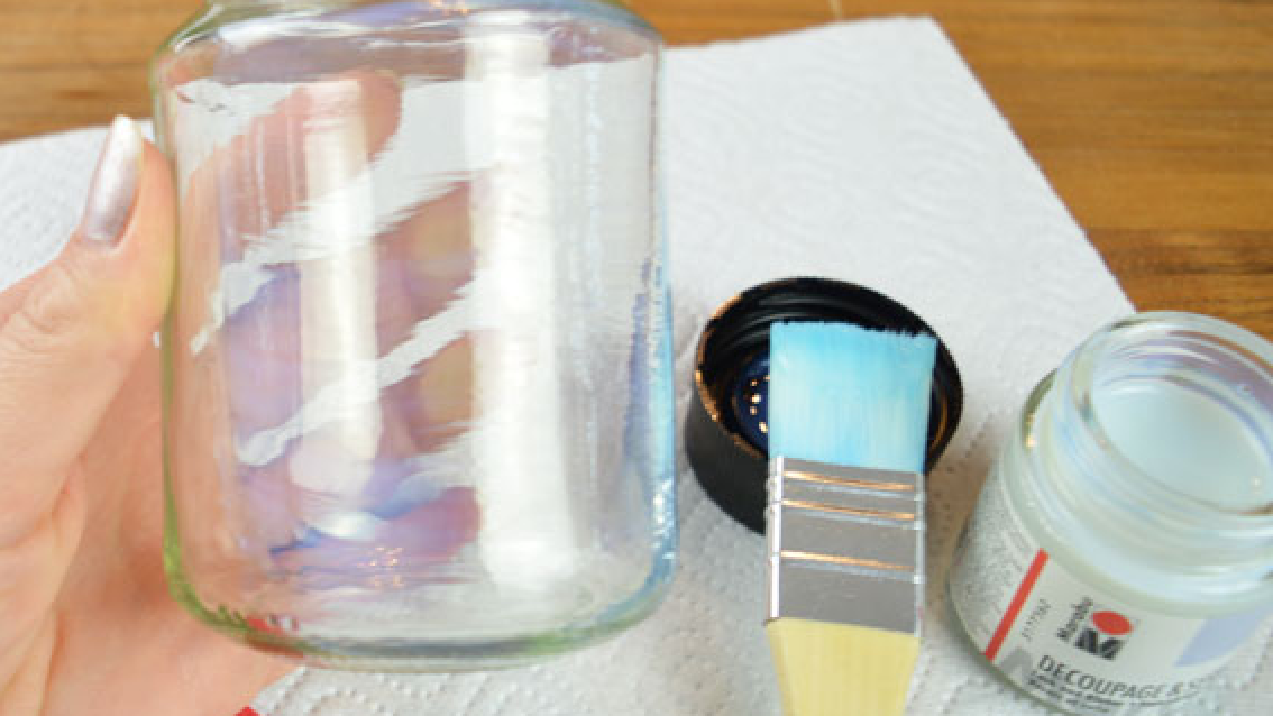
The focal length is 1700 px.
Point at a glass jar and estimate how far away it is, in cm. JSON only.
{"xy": [416, 265], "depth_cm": 22.7}
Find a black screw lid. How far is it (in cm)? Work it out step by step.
Pixel: (748, 382)
Edges: (685, 438), (912, 310)
Size in pixels = sqrt((912 - 685)**2 + (438 - 310)**2) = 261 px
Real size ~ 4.7 cm
Distance from the camera = focal length * real size / size in pixels = 1700 * 4.7 / 261 = 30.6 cm
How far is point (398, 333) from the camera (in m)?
0.228
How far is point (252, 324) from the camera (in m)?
0.234
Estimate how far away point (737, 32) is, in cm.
39.2
